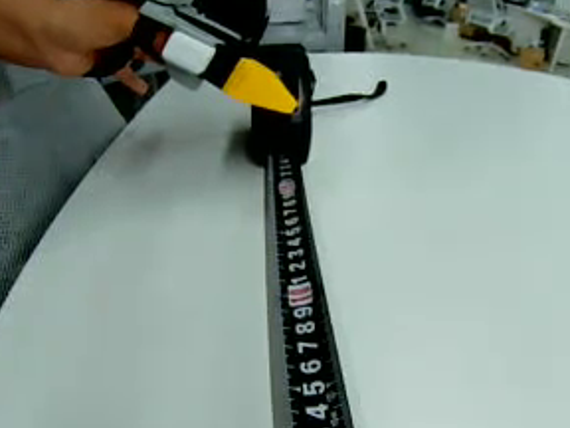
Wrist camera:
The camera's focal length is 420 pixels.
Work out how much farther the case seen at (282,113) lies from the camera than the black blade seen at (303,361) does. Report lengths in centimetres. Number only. 13.8
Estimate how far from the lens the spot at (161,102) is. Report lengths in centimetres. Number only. 48.4
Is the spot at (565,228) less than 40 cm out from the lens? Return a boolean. True
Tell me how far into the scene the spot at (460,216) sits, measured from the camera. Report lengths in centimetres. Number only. 25.1
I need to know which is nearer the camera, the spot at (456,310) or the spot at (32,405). spot at (32,405)
